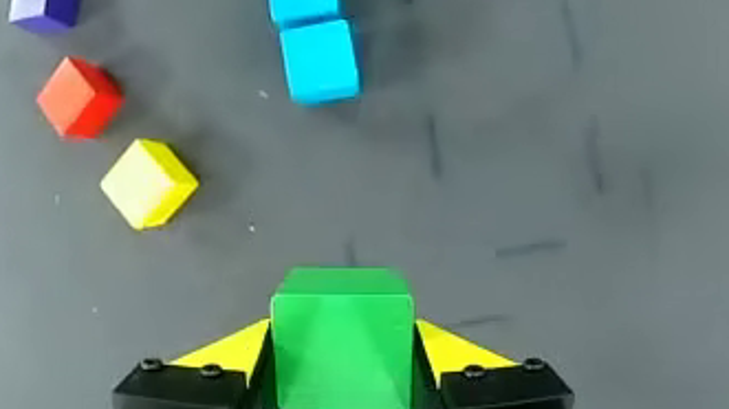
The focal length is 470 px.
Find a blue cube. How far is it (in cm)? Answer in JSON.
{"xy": [318, 53], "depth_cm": 19.4}
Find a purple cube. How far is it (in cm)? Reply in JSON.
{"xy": [45, 7], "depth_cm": 20.3}
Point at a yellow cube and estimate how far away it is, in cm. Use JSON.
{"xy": [148, 183], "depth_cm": 19.5}
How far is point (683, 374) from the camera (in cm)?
21.0
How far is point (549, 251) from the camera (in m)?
0.22
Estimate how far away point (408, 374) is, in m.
0.09
